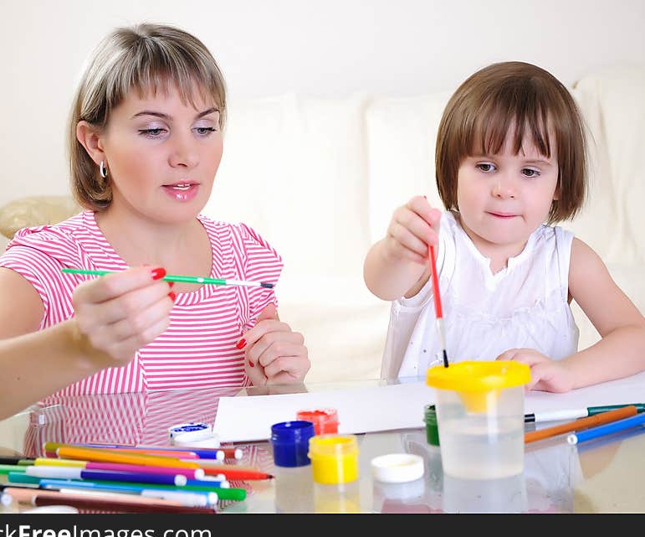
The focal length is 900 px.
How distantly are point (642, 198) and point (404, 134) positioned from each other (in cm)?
74

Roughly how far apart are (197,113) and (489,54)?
6.82 ft

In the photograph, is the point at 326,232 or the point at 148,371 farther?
the point at 326,232

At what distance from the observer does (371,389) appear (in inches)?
42.4

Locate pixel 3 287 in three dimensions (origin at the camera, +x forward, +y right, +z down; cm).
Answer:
(114, -40, 2)

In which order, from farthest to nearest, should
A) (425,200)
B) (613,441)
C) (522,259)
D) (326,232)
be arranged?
(326,232)
(522,259)
(425,200)
(613,441)

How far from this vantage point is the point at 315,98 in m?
2.95

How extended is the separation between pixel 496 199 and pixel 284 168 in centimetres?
150

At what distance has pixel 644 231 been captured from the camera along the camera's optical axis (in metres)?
2.68

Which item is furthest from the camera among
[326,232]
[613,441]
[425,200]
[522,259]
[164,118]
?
[326,232]

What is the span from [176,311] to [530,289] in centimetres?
55

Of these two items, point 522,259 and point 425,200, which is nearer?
point 425,200

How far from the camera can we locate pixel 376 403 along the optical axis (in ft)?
3.23

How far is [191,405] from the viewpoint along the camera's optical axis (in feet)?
3.30

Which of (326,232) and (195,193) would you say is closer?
(195,193)

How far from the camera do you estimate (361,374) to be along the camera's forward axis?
2.35 meters

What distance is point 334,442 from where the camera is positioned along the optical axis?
0.70m

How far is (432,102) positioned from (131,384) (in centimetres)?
185

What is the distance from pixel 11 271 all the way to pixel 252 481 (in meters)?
0.61

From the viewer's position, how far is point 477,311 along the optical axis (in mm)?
1403

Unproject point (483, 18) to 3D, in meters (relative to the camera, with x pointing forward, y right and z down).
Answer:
(3.11, 0.55, -0.86)

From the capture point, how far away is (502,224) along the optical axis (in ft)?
4.52
